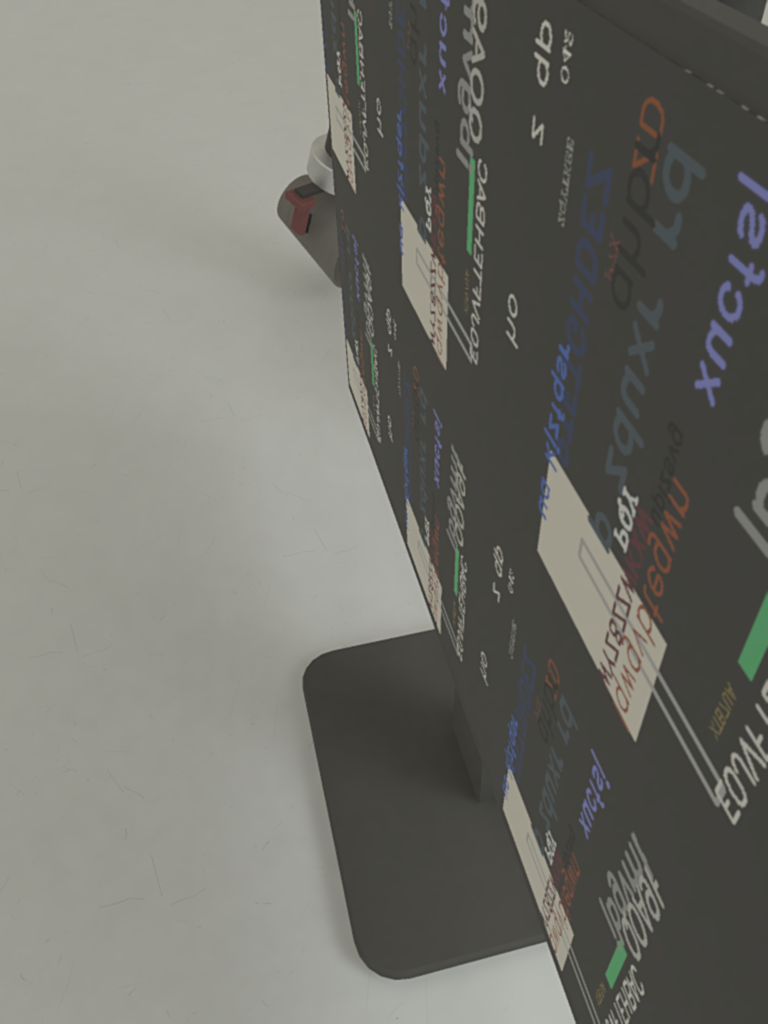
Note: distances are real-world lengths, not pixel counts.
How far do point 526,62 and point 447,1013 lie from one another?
44.2 cm

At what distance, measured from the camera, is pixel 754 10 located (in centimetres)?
46.9

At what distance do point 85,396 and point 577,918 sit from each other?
703 mm

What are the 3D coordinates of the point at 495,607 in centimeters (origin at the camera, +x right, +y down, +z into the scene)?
(4.6, 4.0, 35.7)

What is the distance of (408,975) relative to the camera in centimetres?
45.7

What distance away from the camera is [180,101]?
1.463 m

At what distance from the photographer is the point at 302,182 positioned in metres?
0.916

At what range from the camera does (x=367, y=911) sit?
48.0 cm

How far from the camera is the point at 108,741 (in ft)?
1.883

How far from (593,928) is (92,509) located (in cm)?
56.1

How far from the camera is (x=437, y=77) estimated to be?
0.300 m

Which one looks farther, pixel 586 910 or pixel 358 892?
pixel 358 892

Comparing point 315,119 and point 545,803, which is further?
point 315,119

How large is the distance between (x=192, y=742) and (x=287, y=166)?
944 mm

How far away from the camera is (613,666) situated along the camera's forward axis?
24.1cm

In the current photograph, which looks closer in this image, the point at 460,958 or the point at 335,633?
the point at 460,958

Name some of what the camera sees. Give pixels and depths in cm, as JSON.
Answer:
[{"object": "monitor", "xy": [559, 495], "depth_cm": 25.8}]

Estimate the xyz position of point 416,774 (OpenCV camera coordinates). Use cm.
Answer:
(2.0, 16.4, 53.9)
